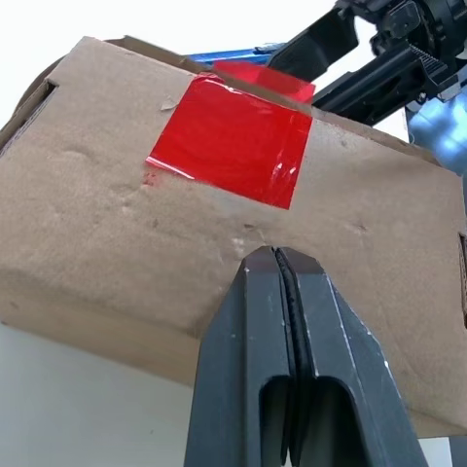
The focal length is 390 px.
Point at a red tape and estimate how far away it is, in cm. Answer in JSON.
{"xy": [226, 138], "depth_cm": 12.6}
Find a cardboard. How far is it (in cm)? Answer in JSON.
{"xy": [88, 257], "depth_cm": 9.7}
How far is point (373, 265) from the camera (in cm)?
11.4
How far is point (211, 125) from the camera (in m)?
0.127
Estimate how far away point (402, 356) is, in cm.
10.3
